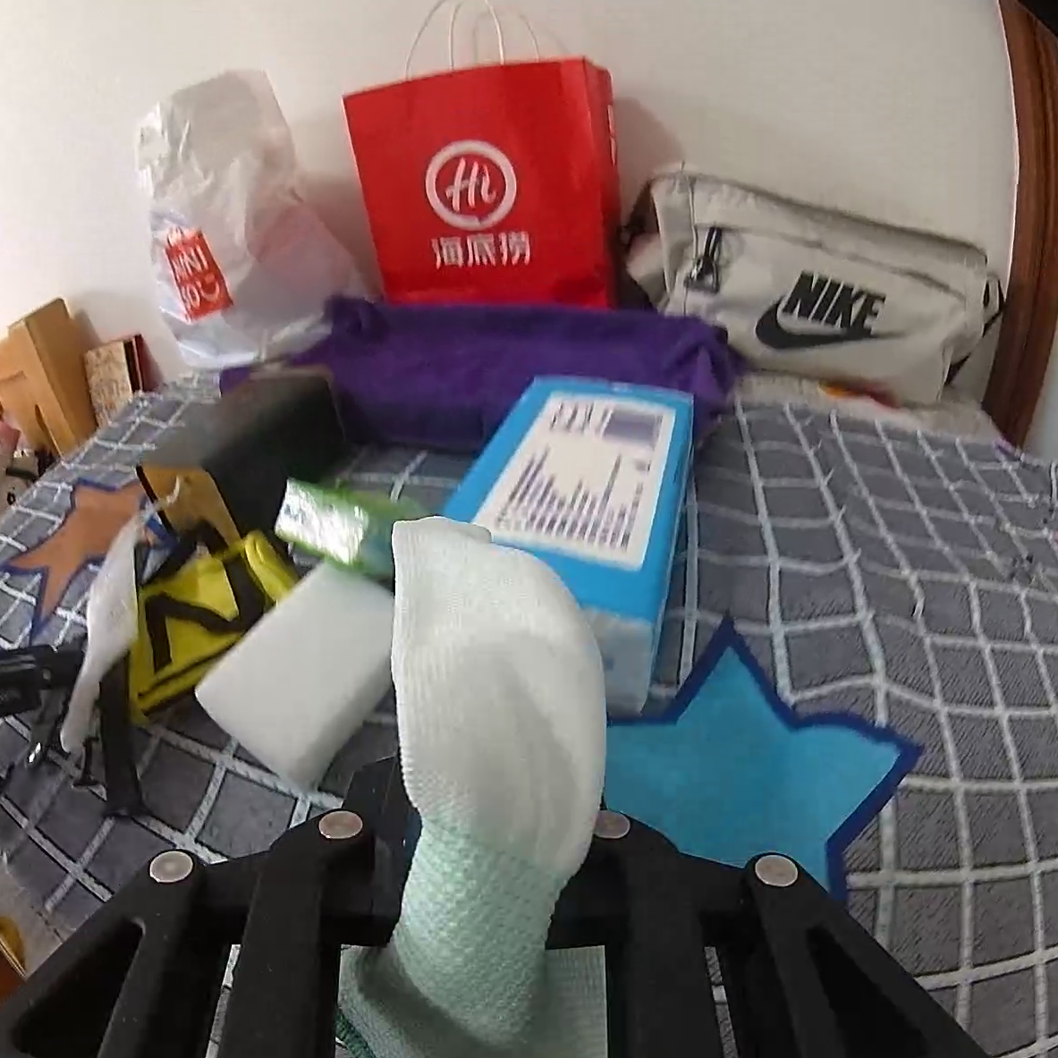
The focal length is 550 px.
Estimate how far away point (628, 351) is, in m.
0.43
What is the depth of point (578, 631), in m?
0.09
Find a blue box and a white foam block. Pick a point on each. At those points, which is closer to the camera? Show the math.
Blue box: at (588, 489), depth ≈ 21.0 cm
White foam block: at (300, 677), depth ≈ 18.9 cm
Compare the depths: 18.9 < 21.0
Closer to the camera: white foam block
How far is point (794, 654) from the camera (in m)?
0.21
